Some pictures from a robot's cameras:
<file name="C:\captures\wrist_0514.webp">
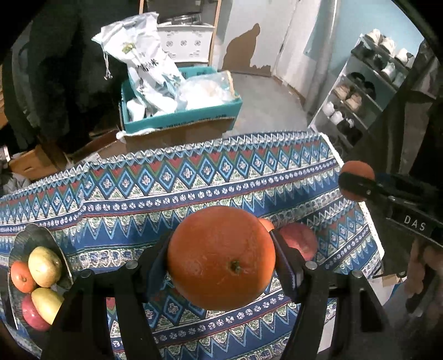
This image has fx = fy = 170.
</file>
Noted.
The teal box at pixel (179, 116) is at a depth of 409 millimetres.
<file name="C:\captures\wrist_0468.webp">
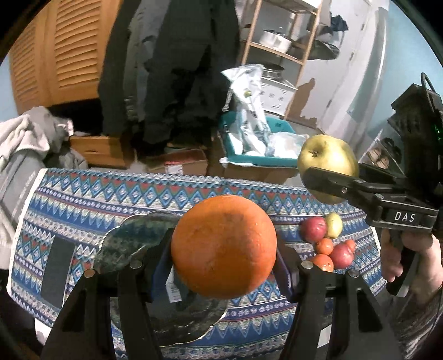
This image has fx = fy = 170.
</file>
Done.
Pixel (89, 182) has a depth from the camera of 327 millimetres.
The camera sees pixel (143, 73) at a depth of 382 millimetres.
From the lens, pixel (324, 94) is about 1387 millimetres away.
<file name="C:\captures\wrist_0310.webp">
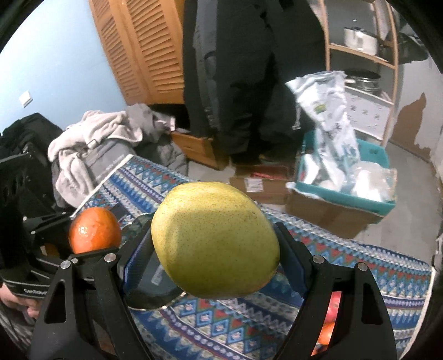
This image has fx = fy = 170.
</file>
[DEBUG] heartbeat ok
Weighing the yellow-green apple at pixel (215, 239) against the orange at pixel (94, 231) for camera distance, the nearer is the yellow-green apple.
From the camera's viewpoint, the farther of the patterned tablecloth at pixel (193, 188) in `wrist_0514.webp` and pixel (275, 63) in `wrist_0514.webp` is pixel (275, 63) in `wrist_0514.webp`.
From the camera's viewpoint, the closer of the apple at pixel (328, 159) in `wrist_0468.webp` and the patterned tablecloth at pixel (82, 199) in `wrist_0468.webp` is the apple.
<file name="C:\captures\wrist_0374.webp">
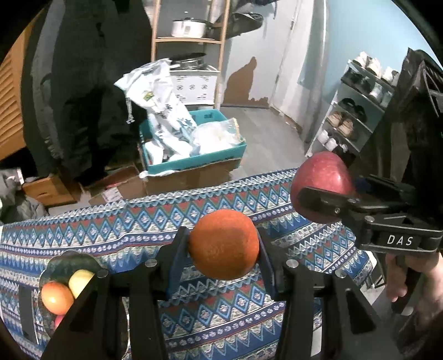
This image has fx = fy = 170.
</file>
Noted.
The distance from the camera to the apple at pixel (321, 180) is 122 millimetres.
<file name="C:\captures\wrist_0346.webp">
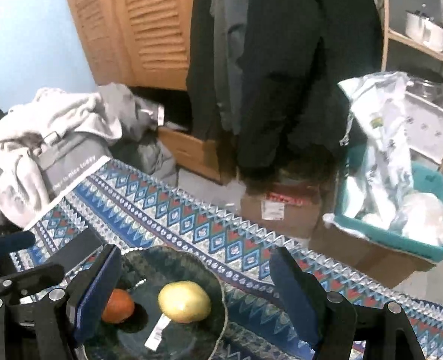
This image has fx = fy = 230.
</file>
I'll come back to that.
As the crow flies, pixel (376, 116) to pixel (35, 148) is 900 millimetres.
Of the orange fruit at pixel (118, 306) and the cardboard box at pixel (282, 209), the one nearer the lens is the orange fruit.
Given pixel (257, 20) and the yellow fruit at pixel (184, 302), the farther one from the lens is pixel (257, 20).
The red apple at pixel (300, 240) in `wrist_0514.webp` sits 215 millimetres from the camera.
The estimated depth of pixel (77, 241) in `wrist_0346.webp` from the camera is 428 millimetres.
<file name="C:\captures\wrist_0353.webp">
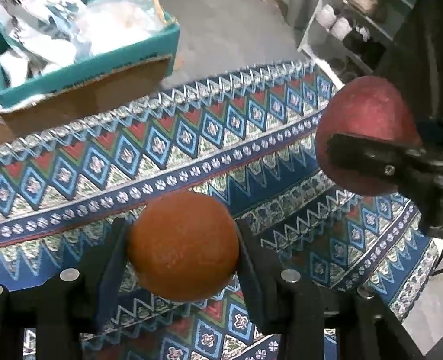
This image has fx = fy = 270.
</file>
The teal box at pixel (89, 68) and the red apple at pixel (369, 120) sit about 402 millimetres from each other.
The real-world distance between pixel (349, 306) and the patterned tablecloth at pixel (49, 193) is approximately 268 millimetres.
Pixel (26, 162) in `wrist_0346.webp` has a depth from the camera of 433 millimetres.
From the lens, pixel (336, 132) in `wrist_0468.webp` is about 1509 millimetres away.
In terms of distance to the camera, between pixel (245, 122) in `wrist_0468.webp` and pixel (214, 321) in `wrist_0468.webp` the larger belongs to pixel (245, 122) in `wrist_0468.webp`.
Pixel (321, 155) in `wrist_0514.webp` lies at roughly 384 millimetres from the camera.
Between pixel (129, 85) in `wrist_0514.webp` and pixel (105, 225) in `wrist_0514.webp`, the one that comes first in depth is pixel (105, 225) in `wrist_0514.webp`.
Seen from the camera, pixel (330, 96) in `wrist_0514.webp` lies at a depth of 839 millimetres.
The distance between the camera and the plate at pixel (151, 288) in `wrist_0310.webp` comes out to 302 millimetres.
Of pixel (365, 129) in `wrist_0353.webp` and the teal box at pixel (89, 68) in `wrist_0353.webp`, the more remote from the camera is the teal box at pixel (89, 68) in `wrist_0353.webp`.
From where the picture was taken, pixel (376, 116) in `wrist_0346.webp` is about 387 millimetres away.
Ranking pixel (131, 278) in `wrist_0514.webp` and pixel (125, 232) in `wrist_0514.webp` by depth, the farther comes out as pixel (125, 232) in `wrist_0514.webp`.
